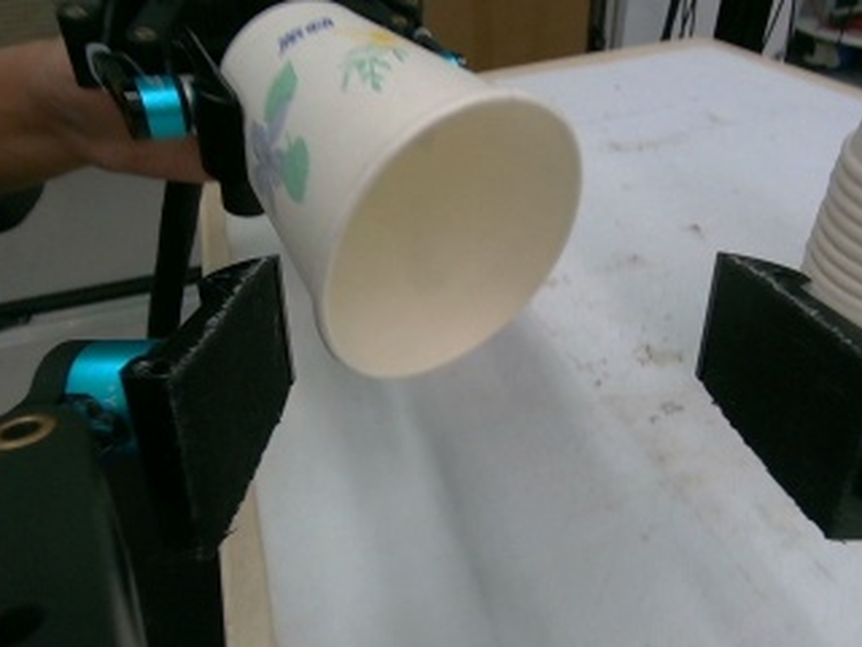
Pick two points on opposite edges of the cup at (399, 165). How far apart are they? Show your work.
Physical span ≈ 6.1 cm
Endpoints: (276, 222), (538, 103)
Apparent span = sqrt((538 - 276)^2 + (222 - 103)^2) = 288 px
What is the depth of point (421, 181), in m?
0.12
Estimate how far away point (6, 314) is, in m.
1.37
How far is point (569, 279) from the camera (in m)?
0.31
